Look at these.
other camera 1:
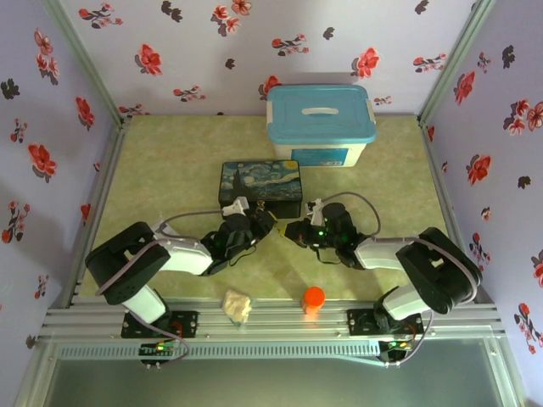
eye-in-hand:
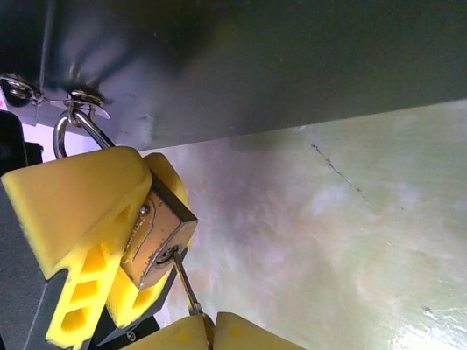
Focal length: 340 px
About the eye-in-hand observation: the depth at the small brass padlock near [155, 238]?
97 mm or so.

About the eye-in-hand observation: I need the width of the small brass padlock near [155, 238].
My estimate is 16 mm.

